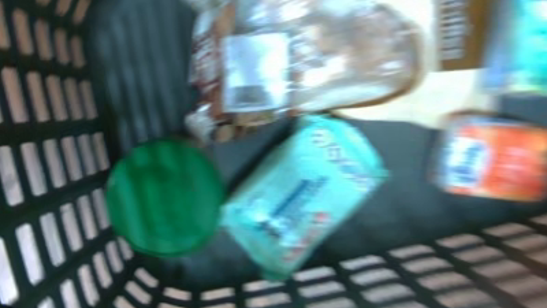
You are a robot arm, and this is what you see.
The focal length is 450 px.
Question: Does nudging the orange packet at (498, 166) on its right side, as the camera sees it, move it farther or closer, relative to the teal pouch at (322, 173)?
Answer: Closer

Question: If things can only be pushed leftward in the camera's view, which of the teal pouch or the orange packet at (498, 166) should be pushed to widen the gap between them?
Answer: The teal pouch

